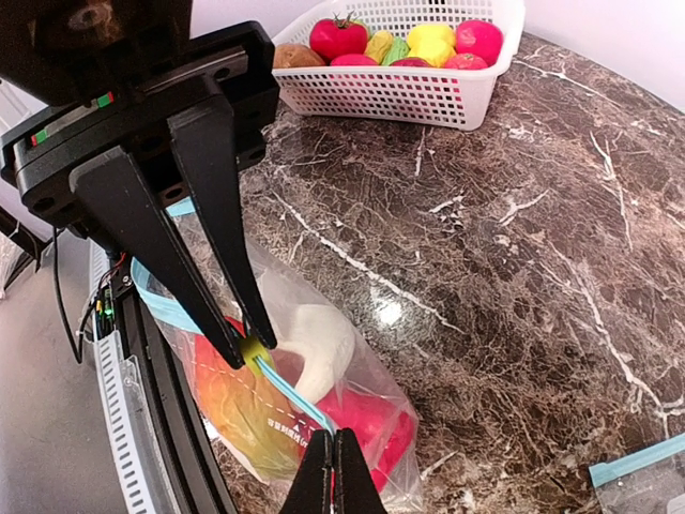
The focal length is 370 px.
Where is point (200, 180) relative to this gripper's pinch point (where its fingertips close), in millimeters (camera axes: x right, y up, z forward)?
(-37, 73, 3)

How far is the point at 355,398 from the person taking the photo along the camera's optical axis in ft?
0.621

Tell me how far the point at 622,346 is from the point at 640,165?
0.221m

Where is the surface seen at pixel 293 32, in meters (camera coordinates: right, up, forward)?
(-0.060, 0.350, 0.495)

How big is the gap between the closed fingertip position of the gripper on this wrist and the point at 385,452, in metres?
0.109

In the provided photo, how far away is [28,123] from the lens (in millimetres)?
81

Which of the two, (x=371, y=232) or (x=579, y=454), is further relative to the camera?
(x=371, y=232)

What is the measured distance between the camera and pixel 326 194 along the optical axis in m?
0.414

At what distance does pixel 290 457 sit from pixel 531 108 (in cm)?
46.4

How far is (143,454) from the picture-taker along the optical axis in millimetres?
300

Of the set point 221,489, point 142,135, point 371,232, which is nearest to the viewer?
point 142,135

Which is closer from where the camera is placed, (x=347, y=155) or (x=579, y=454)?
(x=579, y=454)

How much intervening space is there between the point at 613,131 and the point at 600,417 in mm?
334

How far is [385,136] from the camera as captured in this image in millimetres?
441

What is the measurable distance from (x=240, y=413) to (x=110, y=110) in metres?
0.122

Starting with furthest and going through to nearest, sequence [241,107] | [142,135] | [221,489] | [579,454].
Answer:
1. [221,489]
2. [579,454]
3. [241,107]
4. [142,135]

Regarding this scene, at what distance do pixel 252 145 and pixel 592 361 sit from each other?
0.939 feet

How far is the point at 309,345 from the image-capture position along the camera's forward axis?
17.8cm

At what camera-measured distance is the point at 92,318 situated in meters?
0.431

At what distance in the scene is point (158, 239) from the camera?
0.310 feet

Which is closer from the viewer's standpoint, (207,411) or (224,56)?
(224,56)

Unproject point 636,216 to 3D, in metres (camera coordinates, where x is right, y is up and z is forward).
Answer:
(0.303, 0.041, 0.278)

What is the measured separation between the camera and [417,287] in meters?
0.319

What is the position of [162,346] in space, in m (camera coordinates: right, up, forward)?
(-0.188, -0.097, 0.367)

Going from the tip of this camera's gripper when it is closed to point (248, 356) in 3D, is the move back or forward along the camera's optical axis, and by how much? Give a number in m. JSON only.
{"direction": "forward", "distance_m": 0.020}

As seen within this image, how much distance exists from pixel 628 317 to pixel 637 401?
0.072m

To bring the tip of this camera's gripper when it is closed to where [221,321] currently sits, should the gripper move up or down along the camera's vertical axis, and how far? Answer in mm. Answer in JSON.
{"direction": "up", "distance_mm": 33}
